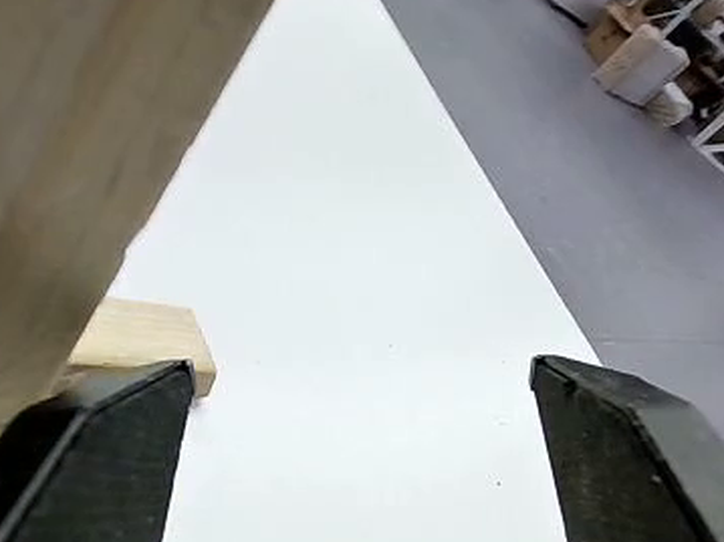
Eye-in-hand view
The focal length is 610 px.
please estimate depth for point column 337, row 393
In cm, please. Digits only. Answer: 31.1
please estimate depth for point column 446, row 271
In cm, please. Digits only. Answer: 45.3
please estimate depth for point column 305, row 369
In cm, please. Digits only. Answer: 30.9
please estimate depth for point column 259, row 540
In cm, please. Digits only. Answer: 23.3
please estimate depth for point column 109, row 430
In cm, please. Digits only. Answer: 7.3
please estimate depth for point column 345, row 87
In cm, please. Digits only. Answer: 55.0
